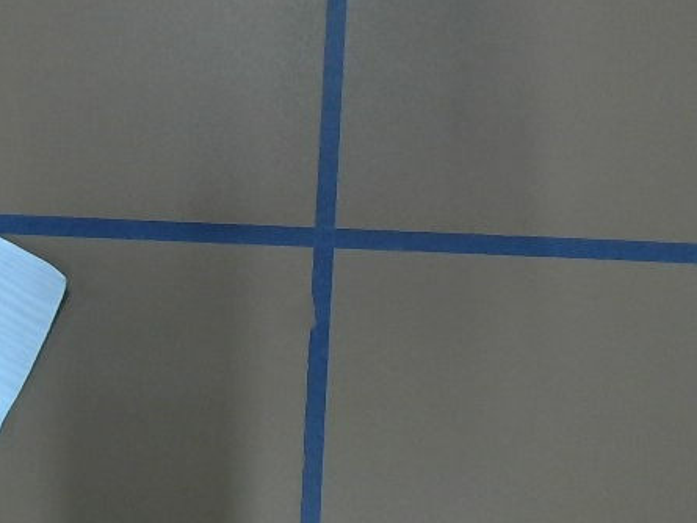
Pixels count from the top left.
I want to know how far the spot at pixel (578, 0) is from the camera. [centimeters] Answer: Around 37.6 centimeters.
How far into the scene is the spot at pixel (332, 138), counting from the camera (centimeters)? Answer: The spot at pixel (332, 138) sits about 36.4 centimeters away.
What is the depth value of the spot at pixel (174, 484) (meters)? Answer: The spot at pixel (174, 484) sits about 0.345 meters away.
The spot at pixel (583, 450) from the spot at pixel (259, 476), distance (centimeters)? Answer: The distance is about 15.8 centimeters.
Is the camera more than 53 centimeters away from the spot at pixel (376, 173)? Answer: No.
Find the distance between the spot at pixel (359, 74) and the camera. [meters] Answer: Roughly 0.368 meters.
